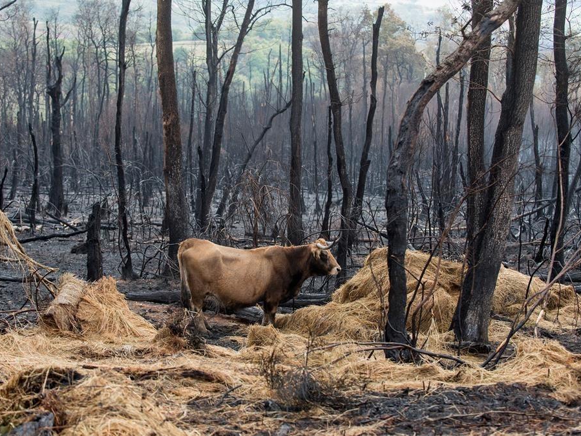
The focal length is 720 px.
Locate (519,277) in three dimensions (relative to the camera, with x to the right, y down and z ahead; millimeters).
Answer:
(3593, 930, 11516)

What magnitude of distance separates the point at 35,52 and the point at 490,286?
33.8 m

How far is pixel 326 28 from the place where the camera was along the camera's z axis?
1590 centimetres

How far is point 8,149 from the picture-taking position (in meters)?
38.2

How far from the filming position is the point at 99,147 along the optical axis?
40219mm

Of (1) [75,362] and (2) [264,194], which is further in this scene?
(2) [264,194]

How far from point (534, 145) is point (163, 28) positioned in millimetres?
12462

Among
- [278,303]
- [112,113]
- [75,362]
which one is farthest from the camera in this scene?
[112,113]

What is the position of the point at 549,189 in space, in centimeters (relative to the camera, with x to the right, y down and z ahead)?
(1344, -150, 3817)

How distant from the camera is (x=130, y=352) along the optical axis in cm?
726

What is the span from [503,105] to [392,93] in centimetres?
4400

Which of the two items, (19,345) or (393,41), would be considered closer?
(19,345)

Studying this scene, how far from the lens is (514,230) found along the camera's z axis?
71.3ft

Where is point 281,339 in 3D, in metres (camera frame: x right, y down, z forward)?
(-0.11, 1.43, 8.50)

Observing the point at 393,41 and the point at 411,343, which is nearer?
the point at 411,343

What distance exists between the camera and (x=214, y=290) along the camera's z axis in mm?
10363

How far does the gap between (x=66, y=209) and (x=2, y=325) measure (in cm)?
1527

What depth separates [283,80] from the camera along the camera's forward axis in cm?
7059

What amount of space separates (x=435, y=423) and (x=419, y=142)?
16868 mm

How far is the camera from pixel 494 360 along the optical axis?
22.9ft

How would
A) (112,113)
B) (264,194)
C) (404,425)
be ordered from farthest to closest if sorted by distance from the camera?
(112,113) → (264,194) → (404,425)

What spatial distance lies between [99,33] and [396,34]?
87.7 feet

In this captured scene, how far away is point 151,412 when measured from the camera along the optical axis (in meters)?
4.99
